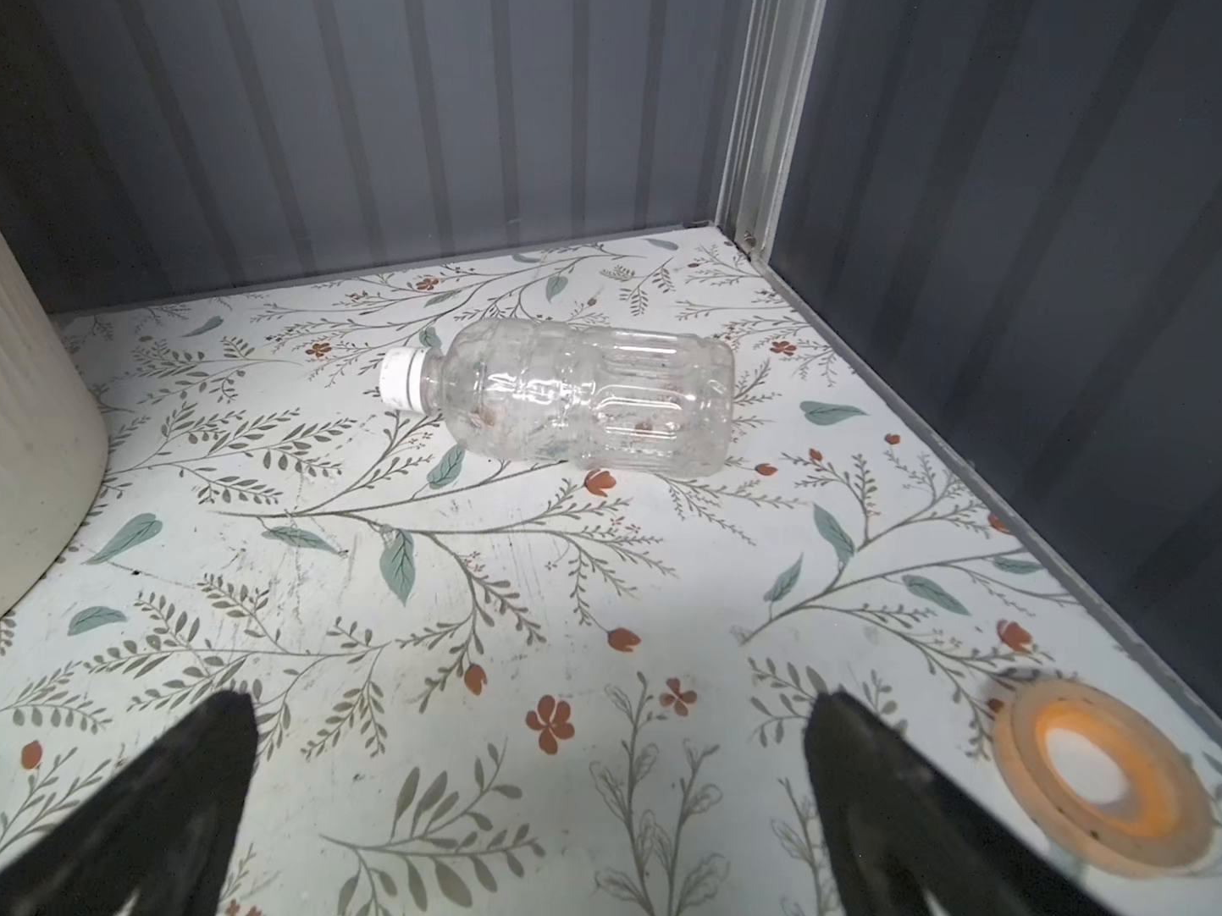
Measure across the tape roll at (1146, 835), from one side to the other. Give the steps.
Physical span ≈ 4.7 cm
Opposite edges: (1049, 835), (1156, 728)
Span in the image = √((1156 - 1049)² + (835 - 728)²) = 151 px
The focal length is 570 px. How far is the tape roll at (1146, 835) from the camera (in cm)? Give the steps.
Distance = focal length · physical span / span in the image = 570 · 4.7 / 151 = 17.7 cm
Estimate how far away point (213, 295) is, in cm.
42.2
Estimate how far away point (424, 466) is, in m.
0.29
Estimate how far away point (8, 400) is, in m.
0.23
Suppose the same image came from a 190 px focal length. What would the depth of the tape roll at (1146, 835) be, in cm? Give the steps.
Distance = focal length · physical span / span in the image = 190 · 4.7 / 151 = 5.9 cm
